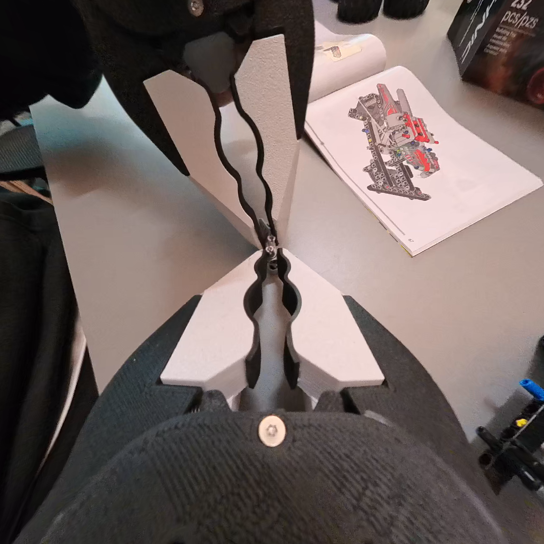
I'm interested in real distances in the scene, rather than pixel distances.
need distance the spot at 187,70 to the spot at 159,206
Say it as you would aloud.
Twelve centimetres
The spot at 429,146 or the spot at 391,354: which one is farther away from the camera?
The spot at 429,146
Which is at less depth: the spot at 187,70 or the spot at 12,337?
The spot at 187,70
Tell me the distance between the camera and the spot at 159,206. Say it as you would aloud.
Twenty-one centimetres
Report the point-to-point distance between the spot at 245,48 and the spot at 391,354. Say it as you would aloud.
Fourteen centimetres
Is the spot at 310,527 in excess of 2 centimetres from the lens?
Yes
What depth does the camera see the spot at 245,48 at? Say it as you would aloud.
Eleven centimetres
